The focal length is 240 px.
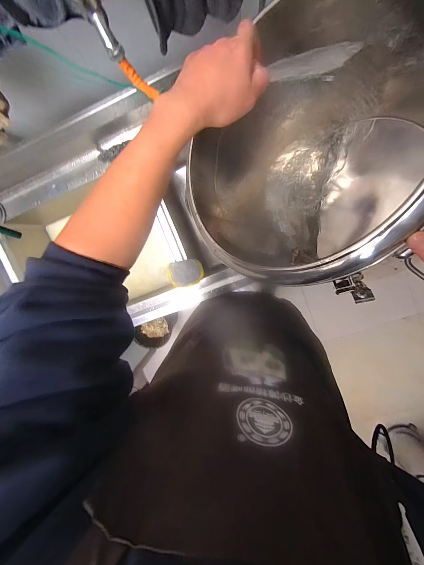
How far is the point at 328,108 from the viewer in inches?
19.16

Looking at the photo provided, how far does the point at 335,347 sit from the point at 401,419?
0.522 m

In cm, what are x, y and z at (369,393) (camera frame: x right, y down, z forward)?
(103.6, 72.0, 160.2)

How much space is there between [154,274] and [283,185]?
56.5 cm

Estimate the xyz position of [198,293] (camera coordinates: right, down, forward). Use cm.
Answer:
(-4.1, 3.0, 78.7)

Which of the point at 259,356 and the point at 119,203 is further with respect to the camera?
the point at 259,356

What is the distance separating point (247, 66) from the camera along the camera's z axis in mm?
266

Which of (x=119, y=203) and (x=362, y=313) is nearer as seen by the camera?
(x=119, y=203)

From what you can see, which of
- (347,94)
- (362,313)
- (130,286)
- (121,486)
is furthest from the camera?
(362,313)

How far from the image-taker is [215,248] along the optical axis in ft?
1.279

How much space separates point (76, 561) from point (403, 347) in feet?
5.925

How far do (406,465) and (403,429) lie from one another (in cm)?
22.2

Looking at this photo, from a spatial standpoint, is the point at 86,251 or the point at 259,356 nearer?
the point at 86,251

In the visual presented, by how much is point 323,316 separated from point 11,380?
180.3 cm

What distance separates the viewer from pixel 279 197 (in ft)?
1.980

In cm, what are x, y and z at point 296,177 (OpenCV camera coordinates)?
(21.0, -26.1, 58.3)

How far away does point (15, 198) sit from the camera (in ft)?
2.657

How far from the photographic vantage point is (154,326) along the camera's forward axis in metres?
1.483

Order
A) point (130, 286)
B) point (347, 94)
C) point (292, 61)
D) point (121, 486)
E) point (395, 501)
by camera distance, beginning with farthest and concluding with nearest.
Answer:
point (130, 286)
point (347, 94)
point (292, 61)
point (395, 501)
point (121, 486)

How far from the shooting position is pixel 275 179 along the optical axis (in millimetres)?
592

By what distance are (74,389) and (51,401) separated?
18 mm

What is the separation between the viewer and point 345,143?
0.545 metres

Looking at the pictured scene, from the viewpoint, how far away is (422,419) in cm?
139.9
